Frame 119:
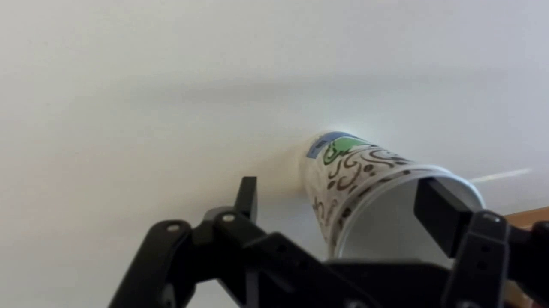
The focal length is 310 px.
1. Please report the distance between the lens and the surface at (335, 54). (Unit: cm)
24.5 cm
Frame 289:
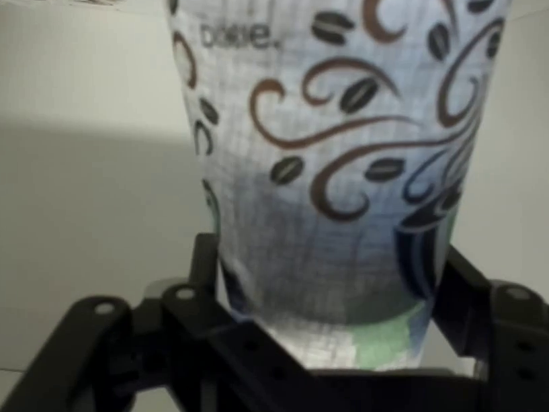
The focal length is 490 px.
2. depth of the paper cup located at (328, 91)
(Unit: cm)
9.5 cm
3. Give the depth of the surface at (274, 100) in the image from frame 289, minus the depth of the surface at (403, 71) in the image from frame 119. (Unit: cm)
-16.3 cm
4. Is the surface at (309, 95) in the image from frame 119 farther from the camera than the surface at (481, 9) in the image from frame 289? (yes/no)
yes
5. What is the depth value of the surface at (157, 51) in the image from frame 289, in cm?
32.6 cm
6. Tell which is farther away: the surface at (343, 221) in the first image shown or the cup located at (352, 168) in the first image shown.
the cup located at (352, 168) in the first image shown
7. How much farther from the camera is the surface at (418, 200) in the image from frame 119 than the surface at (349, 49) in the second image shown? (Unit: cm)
7.0 cm
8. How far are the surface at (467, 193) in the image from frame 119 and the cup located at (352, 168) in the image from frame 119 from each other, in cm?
6.1 cm
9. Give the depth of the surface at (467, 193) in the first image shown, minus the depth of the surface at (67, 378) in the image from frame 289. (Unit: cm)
7.8 cm
